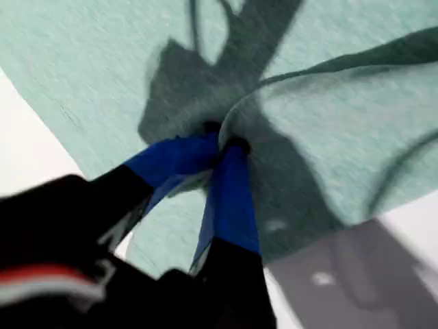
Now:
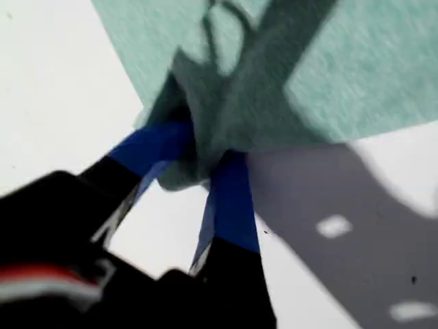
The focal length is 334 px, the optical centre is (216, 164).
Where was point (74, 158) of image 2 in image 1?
[31, 179]
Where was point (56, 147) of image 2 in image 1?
[15, 170]
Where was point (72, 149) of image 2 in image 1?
[29, 172]
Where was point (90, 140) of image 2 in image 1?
[43, 165]
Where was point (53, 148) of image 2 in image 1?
[12, 171]
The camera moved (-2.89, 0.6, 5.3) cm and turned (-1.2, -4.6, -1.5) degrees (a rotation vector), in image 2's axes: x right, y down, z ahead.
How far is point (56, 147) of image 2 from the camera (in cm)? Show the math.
Same point in image 1: (15, 170)
Lens distortion: small
Corrected for the turn = (15, 170) rotated by (1.2, 4.6, 1.5) degrees = (50, 158)
Shift in y = 158 - 147 = 11 px
Pixels from centre = 158 - 164 = -6 px
Depth = (focal length × move down - pixels from centre × move ahead) / shift = (334 × 0.6 - (-6) × 5.3) / 11 = (200.4 - (-31.8)) / 11 = 232.2 / 11 = 21.1 cm
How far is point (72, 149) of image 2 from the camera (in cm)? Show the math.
Same point in image 1: (29, 172)
Lens distortion: small
Corrected for the turn = (29, 172) rotated by (1.2, 4.6, 1.5) degrees = (63, 160)
Shift in y = 160 - 149 = 11 px
Pixels from centre = 160 - 164 = -4 px
Depth = (focal length × move down - pixels from centre × move ahead) / shift = (334 × 0.6 - (-4) × 5.3) / 11 = (200.4 - (-21.2)) / 11 = 221.6 / 11 = 20.1 cm
